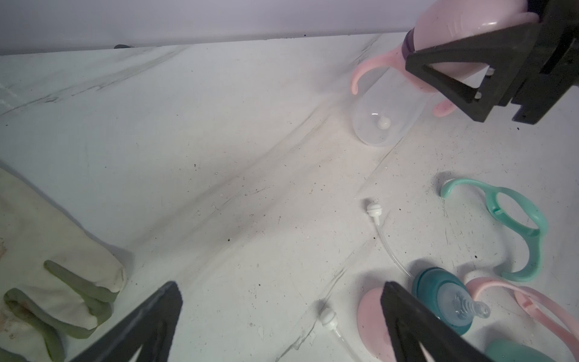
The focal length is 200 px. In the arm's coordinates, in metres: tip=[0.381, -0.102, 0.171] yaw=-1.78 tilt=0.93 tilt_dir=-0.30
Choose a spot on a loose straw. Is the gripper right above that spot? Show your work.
Loose straw: at (375, 210)
Spot straight below the gripper: (269, 287)
Offset right in the image ≈ 0.136 m
Offset up in the image ≈ 0.084 m
Image right, in the arm's axes = (cos(yaw), sin(yaw)) = (cos(-1.78), sin(-1.78)) = (-0.208, -0.978)
Image up, in the arm's axes = (-sin(yaw), cos(yaw)) = (0.978, -0.208)
Move = offset right × image right + offset up × image up = 0.136 × (-0.208, -0.978) + 0.084 × (0.978, -0.208) = (0.054, -0.150) m
Goal = tip + move = (0.381, -0.102) + (0.054, -0.150) = (0.435, -0.252) m
Distance to move = √(0.054² + (-0.150)²) = 0.159 m
Lined up (within 0.02 m)? 0.159 ≥ 0.02, so no
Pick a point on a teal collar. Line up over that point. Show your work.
Teal collar: at (438, 294)
Spot straight below the gripper: (269, 287)
Offset right in the image ≈ 0.187 m
Offset up in the image ≈ -0.007 m
Image right, in the arm's axes = (cos(yaw), sin(yaw)) = (cos(-1.78), sin(-1.78)) = (-0.208, -0.978)
Image up, in the arm's axes = (-sin(yaw), cos(yaw)) = (0.978, -0.208)
Move = offset right × image right + offset up × image up = 0.187 × (-0.208, -0.978) + (-0.007) × (0.978, -0.208) = (-0.046, -0.181) m
Goal = tip + move = (0.381, -0.102) + (-0.046, -0.181) = (0.335, -0.283) m
Distance to move = √((-0.046)² + (-0.181)²) = 0.187 m
Lined up before moving (within 0.02 m)? 0.187 ≥ 0.02, so no
